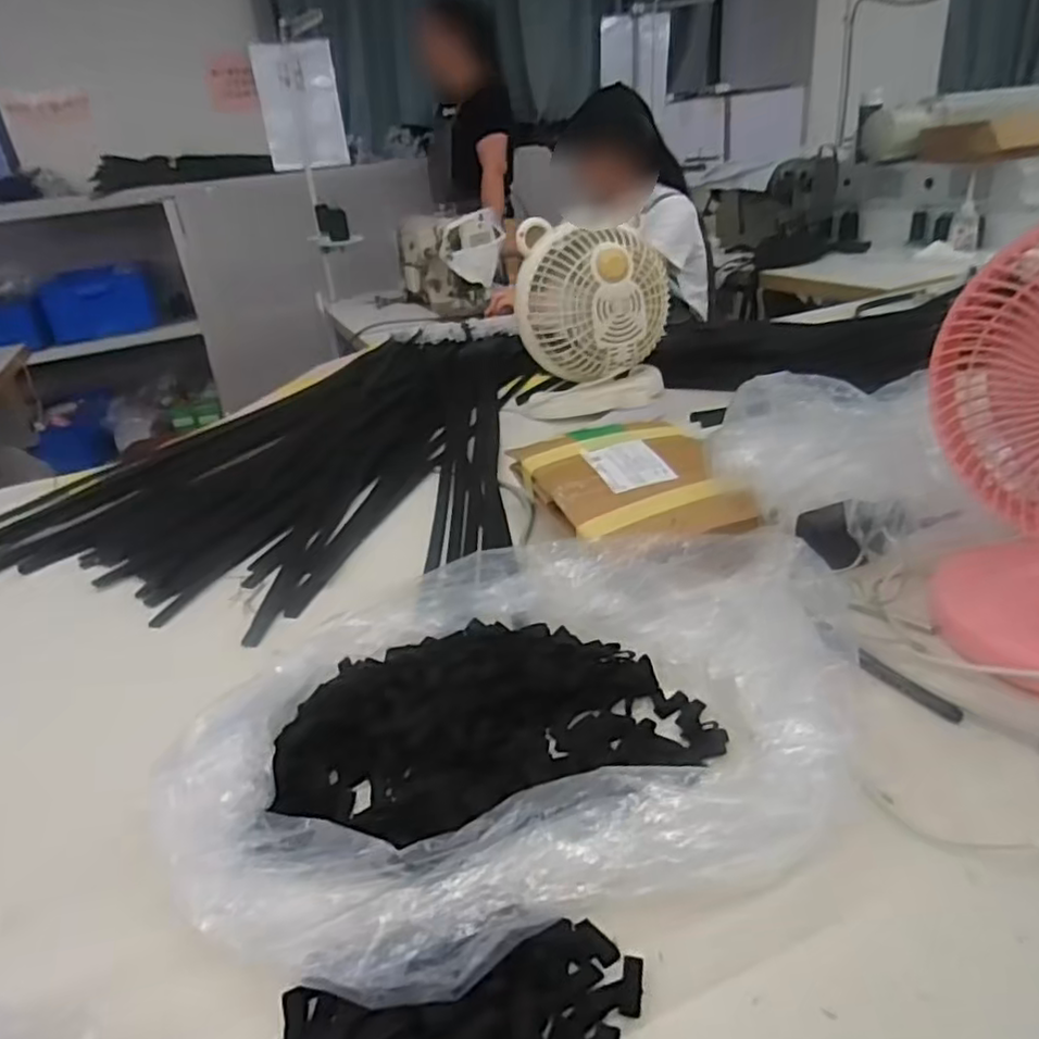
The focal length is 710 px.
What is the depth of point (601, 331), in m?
0.947
